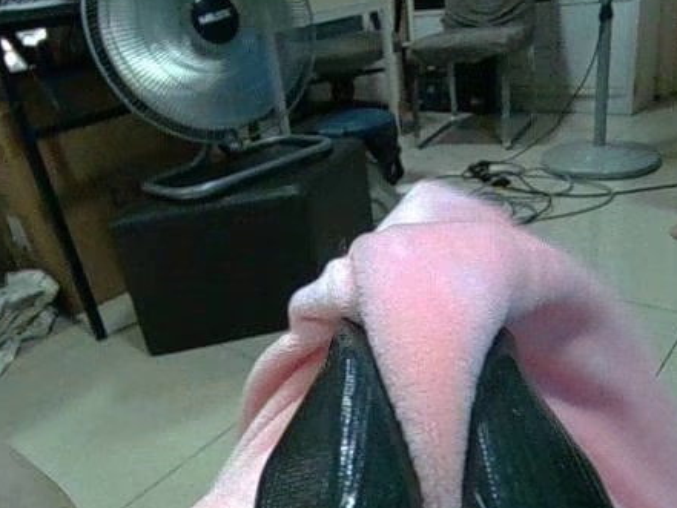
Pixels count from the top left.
1. Estimate the distance from the camera to point (235, 140).
127.7 cm
2. Please report the distance between the lens and point (260, 65).
123.4 cm
3. Would you say point (590, 344) or point (343, 356) is farther from the camera?
Point (590, 344)
4. What is the true 3D distance from point (235, 140) to point (217, 66)?
14.9 cm
5. For this image, determine the depth of point (217, 66).
119.5 cm
6. Using depth, how far is point (260, 65) from point (343, 356)?
123.0 cm
7. Where along the depth axis is point (22, 490), counting from the camera?
45.1 cm
